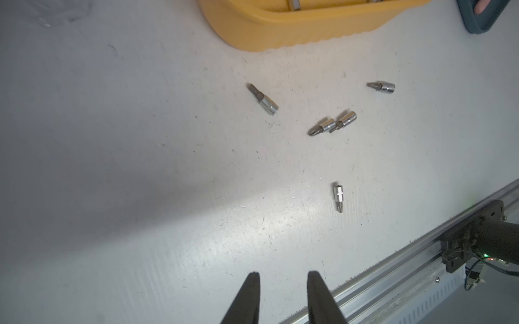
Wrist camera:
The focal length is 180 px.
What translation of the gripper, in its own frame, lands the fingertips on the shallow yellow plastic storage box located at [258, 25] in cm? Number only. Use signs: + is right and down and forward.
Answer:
(-0.7, -11.6, 10.2)
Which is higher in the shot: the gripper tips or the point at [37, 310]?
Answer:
the gripper tips
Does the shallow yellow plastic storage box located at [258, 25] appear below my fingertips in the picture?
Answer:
no
